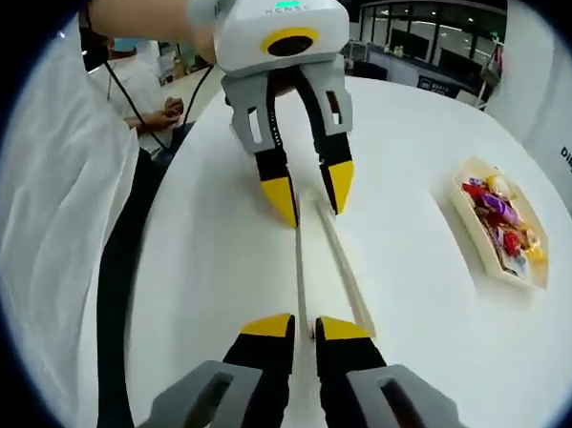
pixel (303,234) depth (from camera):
7 inches
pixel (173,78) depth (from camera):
160 inches
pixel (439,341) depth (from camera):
4 inches
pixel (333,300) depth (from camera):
5 inches
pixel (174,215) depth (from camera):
8 inches
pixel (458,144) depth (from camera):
11 inches
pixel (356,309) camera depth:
5 inches
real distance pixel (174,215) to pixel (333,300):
7 inches
